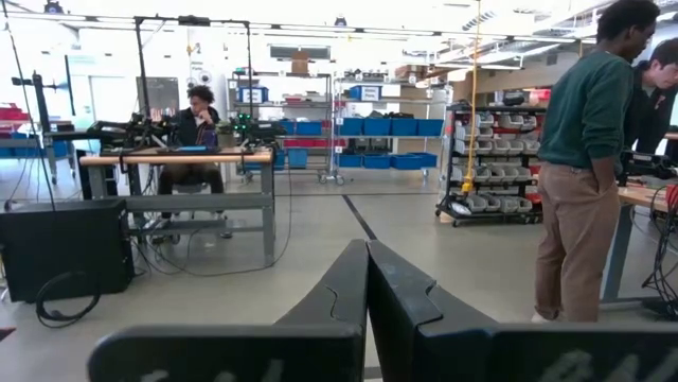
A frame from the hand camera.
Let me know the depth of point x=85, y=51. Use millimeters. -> 4429 millimeters
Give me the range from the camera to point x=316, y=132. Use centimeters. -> 484.1 centimeters
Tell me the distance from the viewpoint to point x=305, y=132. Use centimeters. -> 480.4 centimeters
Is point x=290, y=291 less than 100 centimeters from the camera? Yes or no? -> No
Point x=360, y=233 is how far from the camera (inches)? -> 131.9 inches
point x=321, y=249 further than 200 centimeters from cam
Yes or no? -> Yes
